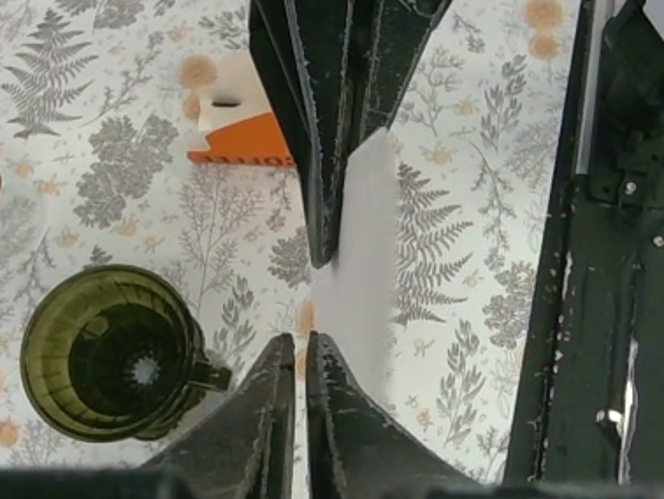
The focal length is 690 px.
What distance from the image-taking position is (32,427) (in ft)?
1.937

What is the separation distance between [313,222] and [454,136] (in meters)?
0.490

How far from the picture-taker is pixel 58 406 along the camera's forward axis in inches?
15.73

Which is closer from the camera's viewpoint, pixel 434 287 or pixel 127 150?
pixel 434 287

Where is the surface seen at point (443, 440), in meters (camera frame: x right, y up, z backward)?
(0.093, -0.159, -0.574)

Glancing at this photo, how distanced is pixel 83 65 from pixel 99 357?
15.15 inches

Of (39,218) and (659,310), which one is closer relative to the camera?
(659,310)

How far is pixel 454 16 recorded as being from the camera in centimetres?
71.2

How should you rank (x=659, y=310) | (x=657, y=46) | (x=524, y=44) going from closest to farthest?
(x=657, y=46) → (x=659, y=310) → (x=524, y=44)

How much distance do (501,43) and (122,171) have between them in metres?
0.399

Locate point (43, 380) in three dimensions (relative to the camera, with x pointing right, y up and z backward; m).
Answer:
(-0.174, -0.079, -0.405)

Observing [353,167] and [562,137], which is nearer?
[353,167]

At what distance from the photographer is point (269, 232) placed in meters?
0.642

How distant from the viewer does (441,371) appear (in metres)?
0.593

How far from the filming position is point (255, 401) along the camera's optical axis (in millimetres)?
103

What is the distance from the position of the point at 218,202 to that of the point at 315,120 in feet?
1.606

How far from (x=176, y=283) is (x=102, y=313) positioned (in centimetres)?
18.9

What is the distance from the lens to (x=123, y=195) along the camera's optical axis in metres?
0.661

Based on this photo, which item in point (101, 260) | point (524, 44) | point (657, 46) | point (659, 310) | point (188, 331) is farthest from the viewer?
point (524, 44)

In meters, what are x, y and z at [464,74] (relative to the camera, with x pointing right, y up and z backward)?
(0.131, 0.173, -0.688)

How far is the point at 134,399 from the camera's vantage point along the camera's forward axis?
1.466ft

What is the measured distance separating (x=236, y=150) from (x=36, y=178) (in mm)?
216

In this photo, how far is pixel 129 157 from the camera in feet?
2.211
